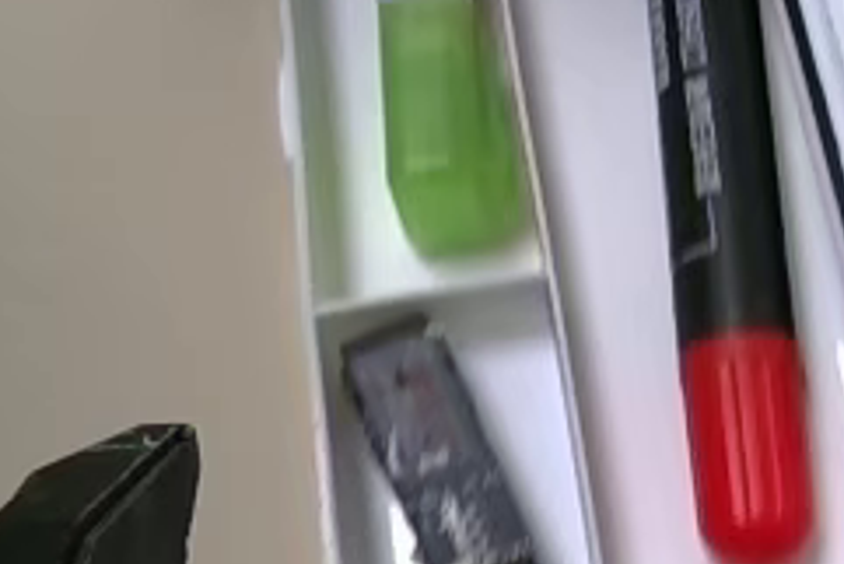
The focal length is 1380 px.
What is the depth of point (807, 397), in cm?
20.5
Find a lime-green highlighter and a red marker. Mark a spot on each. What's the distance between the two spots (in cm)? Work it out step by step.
Lime-green highlighter: pixel (446, 99), depth ≈ 21.3 cm
Red marker: pixel (709, 64), depth ≈ 21.6 cm
Gap in the image plane ≈ 4.2 cm
Depth gap = 21.6 − 21.3 = 0.3 cm
Straight-line distance = √(gap in the image plane² + depth gap²) = √(4.2² + 0.3²) = 4.2 cm
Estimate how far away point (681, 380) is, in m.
0.207
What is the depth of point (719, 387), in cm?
20.0
